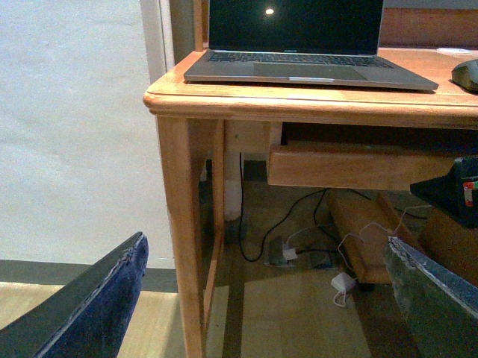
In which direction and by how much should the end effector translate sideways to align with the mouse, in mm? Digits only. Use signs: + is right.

279

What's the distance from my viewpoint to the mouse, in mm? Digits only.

371

